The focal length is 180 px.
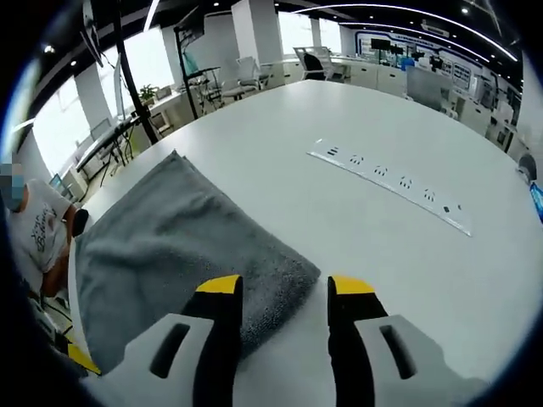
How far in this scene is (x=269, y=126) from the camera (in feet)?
1.241

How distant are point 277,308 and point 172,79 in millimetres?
4892

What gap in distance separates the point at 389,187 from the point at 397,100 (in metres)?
0.542

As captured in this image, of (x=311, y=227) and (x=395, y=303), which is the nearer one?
(x=395, y=303)

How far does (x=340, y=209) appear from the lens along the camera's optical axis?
19.8 centimetres

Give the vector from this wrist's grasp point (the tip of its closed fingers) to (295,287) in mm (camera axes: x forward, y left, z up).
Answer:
(11, -1, -22)

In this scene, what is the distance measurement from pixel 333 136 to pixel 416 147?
174mm

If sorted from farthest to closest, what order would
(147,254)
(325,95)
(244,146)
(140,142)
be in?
(140,142) > (325,95) > (244,146) > (147,254)

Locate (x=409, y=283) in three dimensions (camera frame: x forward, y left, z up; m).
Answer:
(0.123, -0.122, -0.082)

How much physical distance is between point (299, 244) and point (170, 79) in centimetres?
483.3

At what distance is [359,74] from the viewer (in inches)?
73.38

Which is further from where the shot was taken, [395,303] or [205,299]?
[395,303]

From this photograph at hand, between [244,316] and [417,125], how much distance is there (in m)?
0.539

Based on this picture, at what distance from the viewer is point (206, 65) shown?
3.191m

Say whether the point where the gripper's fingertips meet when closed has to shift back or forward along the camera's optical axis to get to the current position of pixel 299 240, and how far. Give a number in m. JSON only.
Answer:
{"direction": "forward", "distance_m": 0.050}

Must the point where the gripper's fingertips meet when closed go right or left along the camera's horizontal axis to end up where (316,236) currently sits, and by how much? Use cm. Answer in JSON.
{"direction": "right", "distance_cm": 2.6}

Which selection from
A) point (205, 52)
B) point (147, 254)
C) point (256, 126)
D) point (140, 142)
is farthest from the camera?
point (205, 52)

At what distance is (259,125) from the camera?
0.391 metres

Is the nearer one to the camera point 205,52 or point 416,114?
point 416,114

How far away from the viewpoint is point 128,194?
28.0 cm

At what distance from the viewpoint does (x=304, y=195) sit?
0.724ft

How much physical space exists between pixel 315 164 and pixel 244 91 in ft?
9.245

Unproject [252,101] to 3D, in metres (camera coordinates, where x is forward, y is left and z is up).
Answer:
(0.568, 0.101, 0.344)

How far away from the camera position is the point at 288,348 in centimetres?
10.5

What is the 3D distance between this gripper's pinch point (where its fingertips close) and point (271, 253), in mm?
43

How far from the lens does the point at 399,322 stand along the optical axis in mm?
50

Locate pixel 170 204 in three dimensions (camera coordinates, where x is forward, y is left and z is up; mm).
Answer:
(239, 169, -11)
